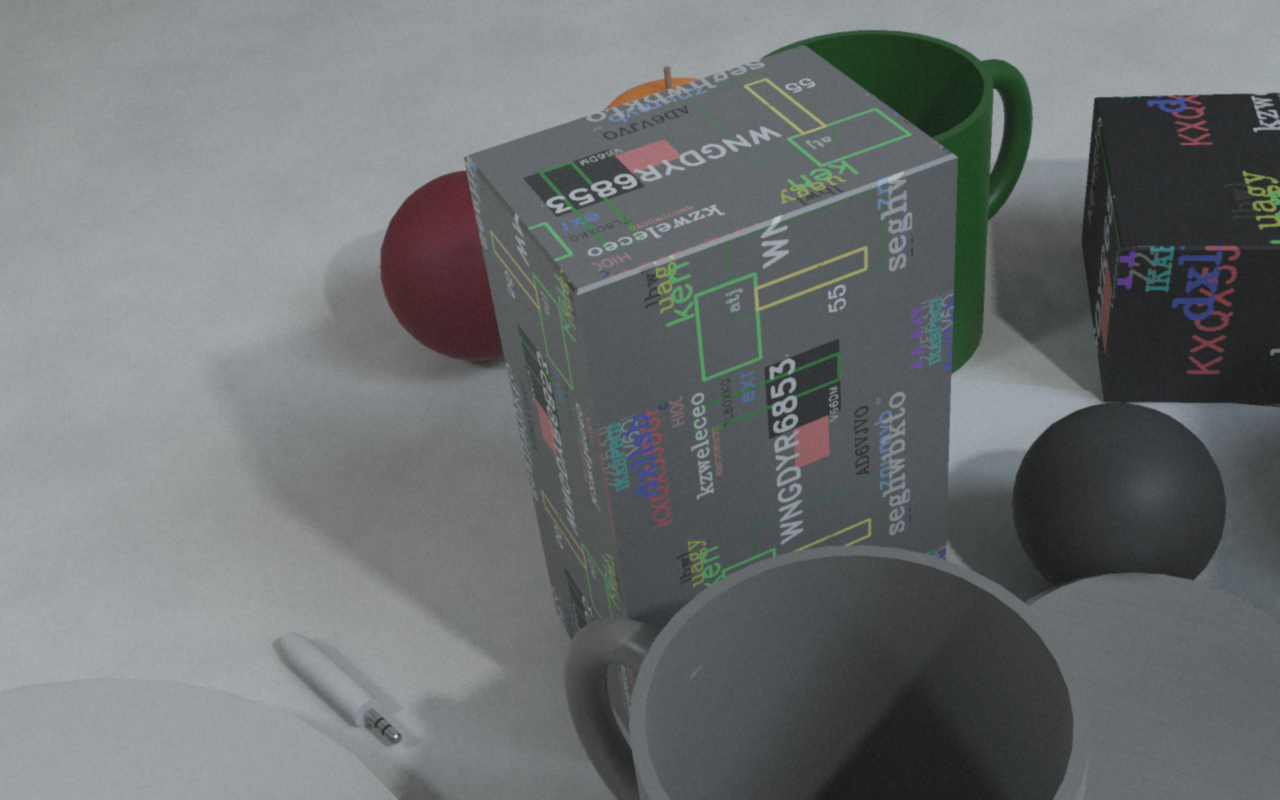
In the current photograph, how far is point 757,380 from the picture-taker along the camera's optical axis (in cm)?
34.6

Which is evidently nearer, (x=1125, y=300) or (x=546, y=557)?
(x=546, y=557)

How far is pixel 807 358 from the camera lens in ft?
1.15

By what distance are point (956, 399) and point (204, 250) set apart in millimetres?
317

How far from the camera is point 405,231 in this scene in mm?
523

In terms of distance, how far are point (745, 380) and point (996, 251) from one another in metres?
0.26

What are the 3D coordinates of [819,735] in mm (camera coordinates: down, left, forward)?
(78, -42, 359)

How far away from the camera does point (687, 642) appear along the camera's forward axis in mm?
316

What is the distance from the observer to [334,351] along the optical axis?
574mm

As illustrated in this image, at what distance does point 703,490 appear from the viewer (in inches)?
14.10

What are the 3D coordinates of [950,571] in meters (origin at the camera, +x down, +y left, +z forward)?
(0.035, -0.063, 0.315)

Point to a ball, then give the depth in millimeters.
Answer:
(1118, 496), 402 millimeters

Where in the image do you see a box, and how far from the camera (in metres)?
(723,332), 0.334 metres

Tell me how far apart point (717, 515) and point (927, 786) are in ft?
0.26

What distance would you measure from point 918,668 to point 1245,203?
22.3 centimetres

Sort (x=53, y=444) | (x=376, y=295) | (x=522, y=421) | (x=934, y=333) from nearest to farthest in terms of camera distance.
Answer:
(x=934, y=333)
(x=522, y=421)
(x=53, y=444)
(x=376, y=295)

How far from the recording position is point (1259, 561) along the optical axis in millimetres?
446

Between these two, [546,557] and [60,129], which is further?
[60,129]

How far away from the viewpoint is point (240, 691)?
449 millimetres
